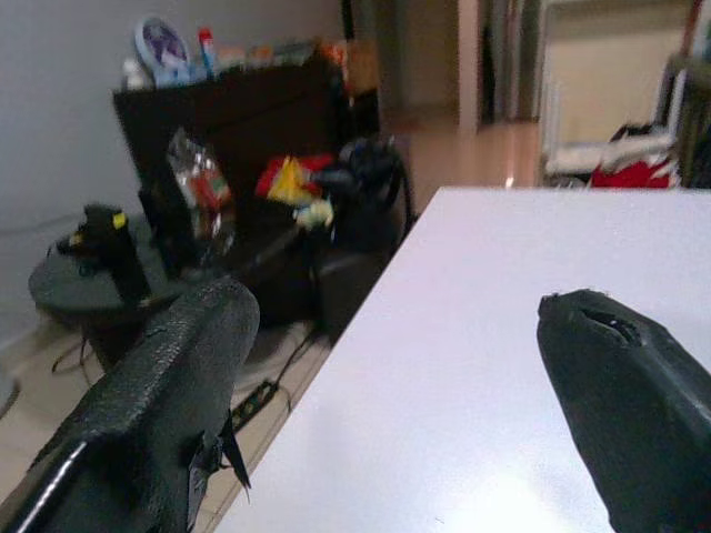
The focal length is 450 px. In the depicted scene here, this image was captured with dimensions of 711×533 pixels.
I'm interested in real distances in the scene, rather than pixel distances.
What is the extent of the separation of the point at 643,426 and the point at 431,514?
191mm

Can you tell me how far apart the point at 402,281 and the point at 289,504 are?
0.24 metres

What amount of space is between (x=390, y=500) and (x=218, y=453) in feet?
0.64

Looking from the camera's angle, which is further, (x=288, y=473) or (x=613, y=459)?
(x=288, y=473)

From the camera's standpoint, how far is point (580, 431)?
84 millimetres

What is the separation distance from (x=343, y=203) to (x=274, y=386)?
1.768ft

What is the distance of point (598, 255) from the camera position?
0.44 meters

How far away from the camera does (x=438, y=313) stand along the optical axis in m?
0.39

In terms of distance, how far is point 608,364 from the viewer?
76mm

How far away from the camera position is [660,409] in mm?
65

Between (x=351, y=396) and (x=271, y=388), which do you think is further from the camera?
(x=271, y=388)

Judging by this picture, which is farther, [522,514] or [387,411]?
[387,411]

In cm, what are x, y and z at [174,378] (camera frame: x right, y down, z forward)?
(-2.7, 1.6, 6.5)

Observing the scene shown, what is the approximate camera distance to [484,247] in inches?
19.20

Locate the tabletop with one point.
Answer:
[467, 356]

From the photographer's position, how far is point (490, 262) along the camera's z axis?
456 millimetres

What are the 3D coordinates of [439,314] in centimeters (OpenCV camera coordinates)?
(6.7, 4.1, 38.6)

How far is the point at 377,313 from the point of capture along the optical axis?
0.40 meters
